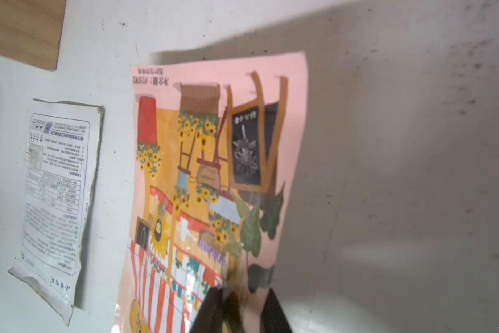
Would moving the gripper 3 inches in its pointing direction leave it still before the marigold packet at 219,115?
no
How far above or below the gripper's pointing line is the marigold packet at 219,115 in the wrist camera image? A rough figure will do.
up: 2 inches
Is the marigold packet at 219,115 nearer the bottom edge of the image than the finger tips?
no
